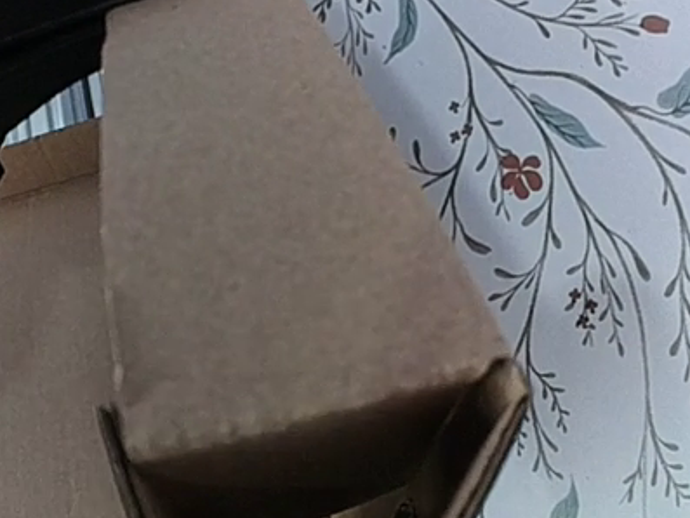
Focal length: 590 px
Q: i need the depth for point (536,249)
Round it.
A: Somewhere near 18 cm.
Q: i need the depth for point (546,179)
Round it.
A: Somewhere near 18 cm.
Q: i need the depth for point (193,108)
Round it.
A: Somewhere near 6 cm.
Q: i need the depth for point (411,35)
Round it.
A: Somewhere near 21 cm.
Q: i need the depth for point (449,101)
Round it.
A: Somewhere near 20 cm.
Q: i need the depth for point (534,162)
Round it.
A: Somewhere near 18 cm.
